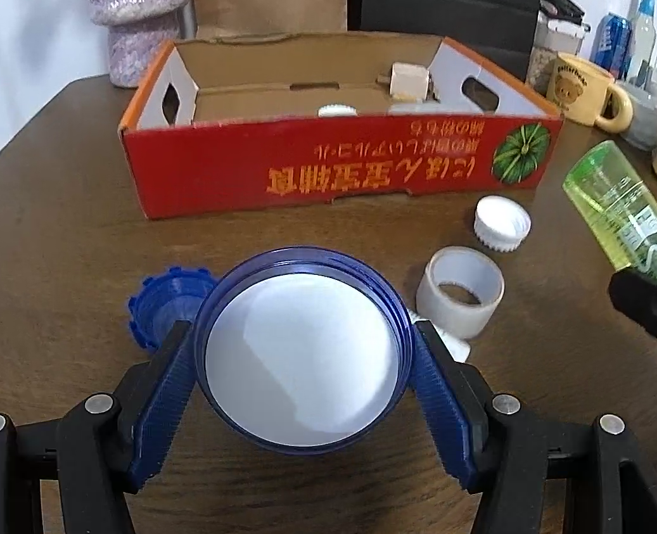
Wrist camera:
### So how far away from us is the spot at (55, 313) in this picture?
About 18.6 cm.

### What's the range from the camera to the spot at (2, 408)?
About 14.0 cm.

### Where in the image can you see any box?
(336, 127)

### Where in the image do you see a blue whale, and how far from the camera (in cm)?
No blue whale visible.

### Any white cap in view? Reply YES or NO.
YES.

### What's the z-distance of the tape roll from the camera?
About 22.1 cm.

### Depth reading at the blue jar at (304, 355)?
About 12.3 cm.

